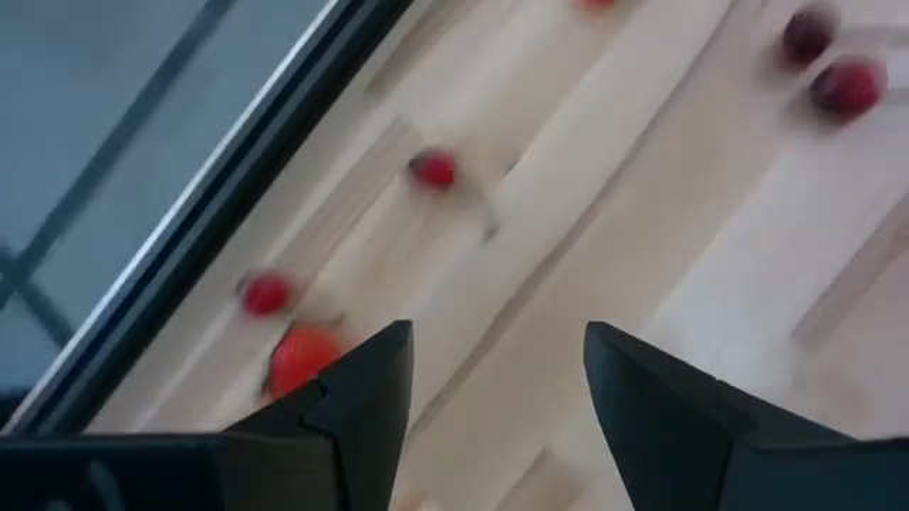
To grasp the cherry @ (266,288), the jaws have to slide left.
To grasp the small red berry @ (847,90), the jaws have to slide right.
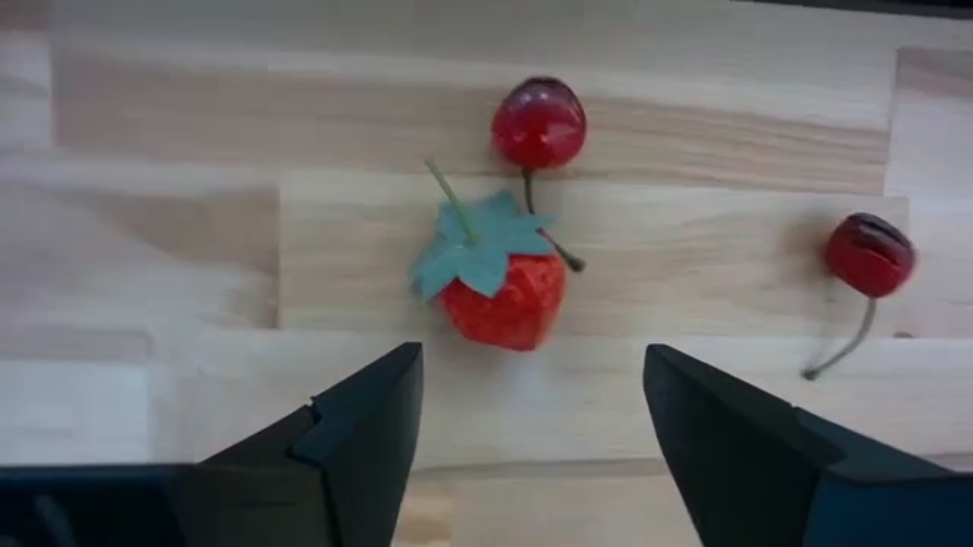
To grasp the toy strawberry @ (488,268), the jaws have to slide left.
